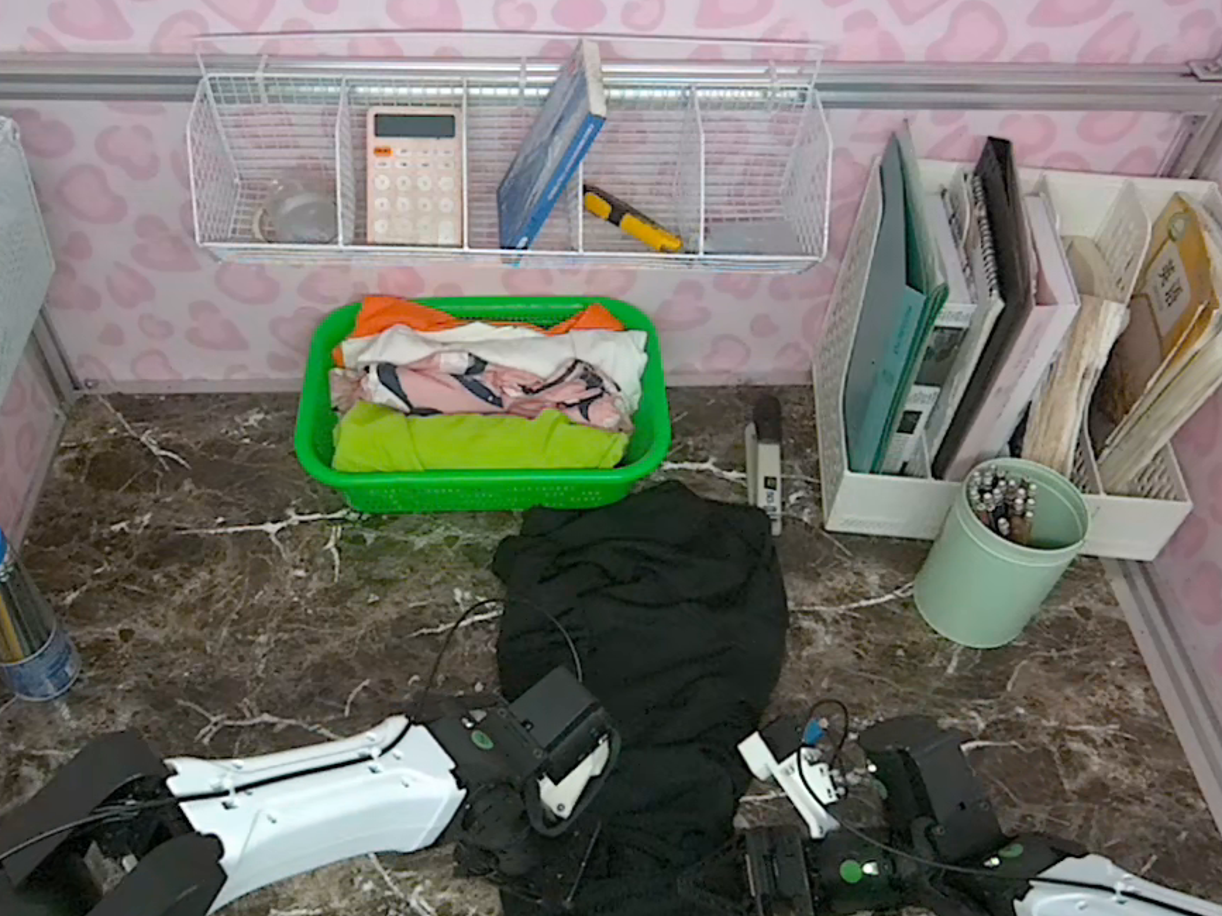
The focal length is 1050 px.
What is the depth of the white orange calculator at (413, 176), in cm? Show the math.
Edges: (413, 106), (413, 247)
Real size ~ 12.8 cm
Size in the image = 247 - 106 = 141 px
Distance = focal length * real size / size in the image = 1050 * 12.8 / 141 = 95.3 cm
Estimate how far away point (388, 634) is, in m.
1.020
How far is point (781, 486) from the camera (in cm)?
111.5
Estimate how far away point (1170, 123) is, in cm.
102.9
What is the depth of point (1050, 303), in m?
0.866
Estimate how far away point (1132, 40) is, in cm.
96.3
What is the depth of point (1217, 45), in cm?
96.5
